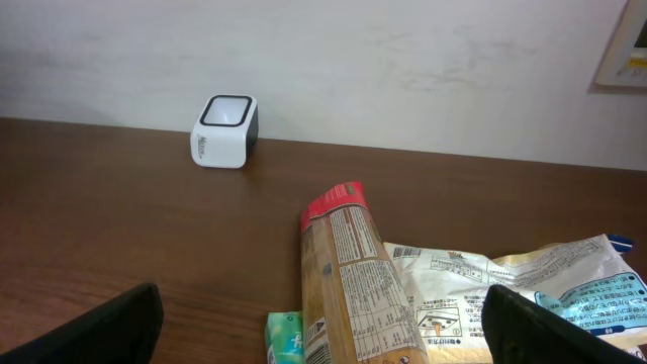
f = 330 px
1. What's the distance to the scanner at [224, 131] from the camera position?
20.4 inches
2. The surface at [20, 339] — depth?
10.6 inches
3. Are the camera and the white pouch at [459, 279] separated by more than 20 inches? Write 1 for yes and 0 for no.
0
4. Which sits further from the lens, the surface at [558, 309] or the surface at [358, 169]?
The surface at [358, 169]
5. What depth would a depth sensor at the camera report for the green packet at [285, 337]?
9.7 inches
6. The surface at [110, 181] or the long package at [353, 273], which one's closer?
The long package at [353, 273]
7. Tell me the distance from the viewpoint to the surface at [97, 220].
16.1 inches
